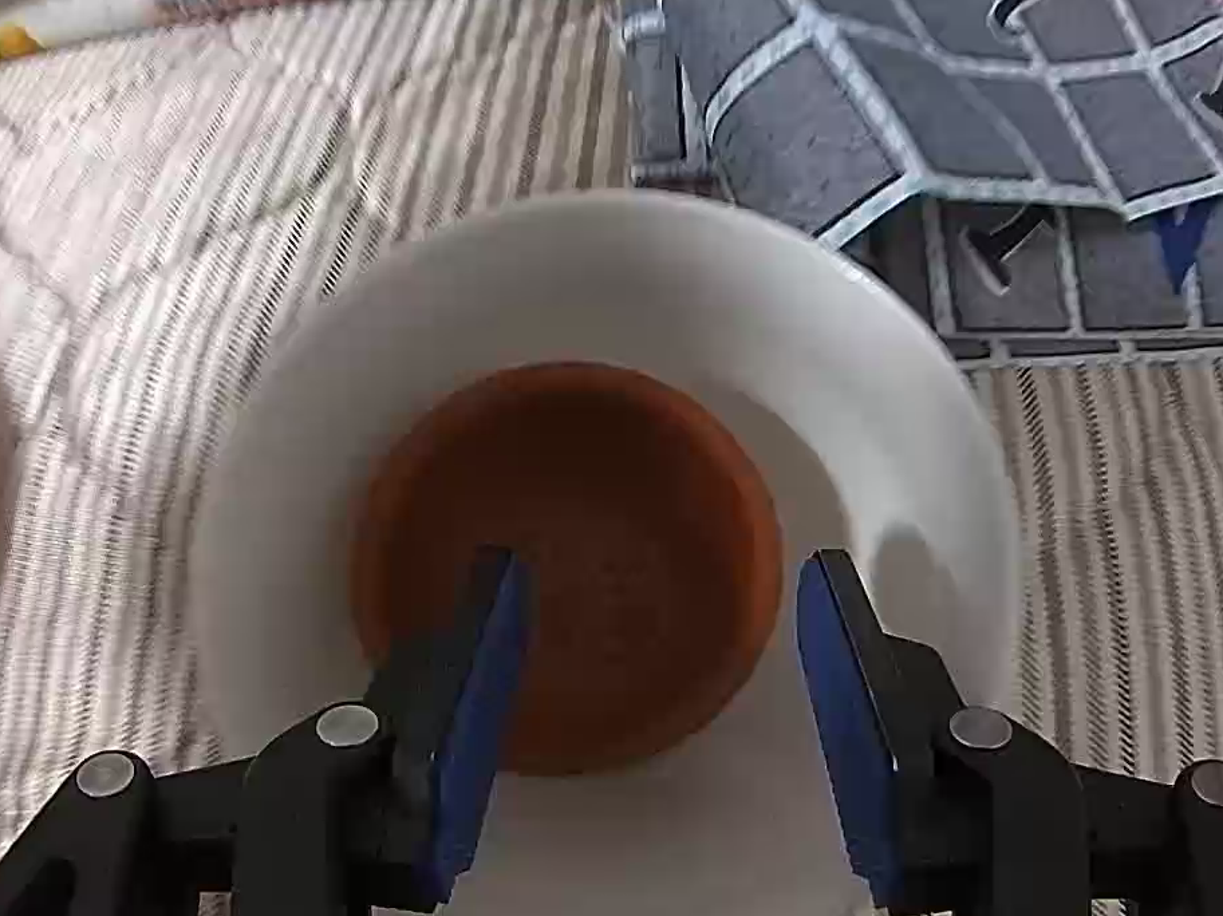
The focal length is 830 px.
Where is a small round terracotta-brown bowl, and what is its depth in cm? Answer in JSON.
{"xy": [635, 509], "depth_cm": 14.1}
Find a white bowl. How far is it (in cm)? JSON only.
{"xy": [702, 859], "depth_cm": 10.2}
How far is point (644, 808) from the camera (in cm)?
11.6
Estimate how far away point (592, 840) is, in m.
0.11
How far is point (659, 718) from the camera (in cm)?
12.4
